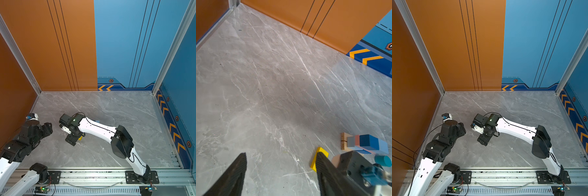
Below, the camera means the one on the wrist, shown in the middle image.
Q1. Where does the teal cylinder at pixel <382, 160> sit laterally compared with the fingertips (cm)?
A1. Estimate: 32.7cm to the right.

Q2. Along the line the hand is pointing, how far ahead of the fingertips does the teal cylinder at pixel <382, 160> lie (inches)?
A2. 6.3in ahead.

